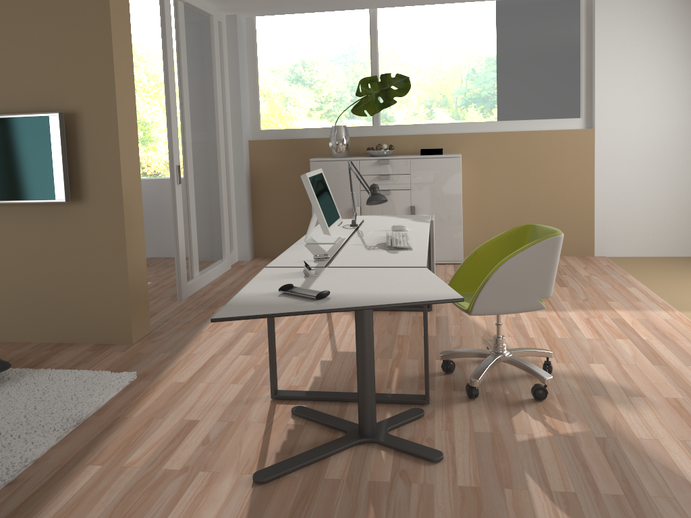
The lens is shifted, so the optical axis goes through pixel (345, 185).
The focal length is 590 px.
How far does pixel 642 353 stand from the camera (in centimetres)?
347

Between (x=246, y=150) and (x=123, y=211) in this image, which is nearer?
(x=123, y=211)

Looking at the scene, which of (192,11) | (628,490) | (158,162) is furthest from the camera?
(158,162)

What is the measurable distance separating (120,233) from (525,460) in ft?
9.05

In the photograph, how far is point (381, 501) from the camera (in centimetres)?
217

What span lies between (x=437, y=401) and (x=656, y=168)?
4.16 meters

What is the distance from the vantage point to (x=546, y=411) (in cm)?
281

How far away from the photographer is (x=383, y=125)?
6.38 meters

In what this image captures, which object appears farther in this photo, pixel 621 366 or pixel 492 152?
pixel 492 152

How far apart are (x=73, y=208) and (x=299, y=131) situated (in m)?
3.01

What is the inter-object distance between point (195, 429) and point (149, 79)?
11551mm

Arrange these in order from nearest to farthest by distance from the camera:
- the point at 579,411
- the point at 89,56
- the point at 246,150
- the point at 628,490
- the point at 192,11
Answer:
the point at 628,490
the point at 579,411
the point at 89,56
the point at 192,11
the point at 246,150

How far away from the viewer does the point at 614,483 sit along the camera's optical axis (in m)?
2.23

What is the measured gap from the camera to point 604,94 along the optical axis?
5.92 meters

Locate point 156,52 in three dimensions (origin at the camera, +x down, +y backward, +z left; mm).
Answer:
(-2951, -13139, 4187)

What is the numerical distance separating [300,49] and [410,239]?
352 centimetres

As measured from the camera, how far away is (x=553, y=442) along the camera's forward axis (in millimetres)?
2530

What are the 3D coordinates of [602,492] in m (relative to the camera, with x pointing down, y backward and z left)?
(1.13, -2.17, -0.94)

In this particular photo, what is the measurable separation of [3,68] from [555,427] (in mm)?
3878

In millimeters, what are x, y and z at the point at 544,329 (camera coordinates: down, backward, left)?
(956, -3945, -1325)

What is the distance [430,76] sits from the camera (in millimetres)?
6273

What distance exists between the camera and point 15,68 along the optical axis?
3879 mm

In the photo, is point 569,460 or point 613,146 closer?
point 569,460
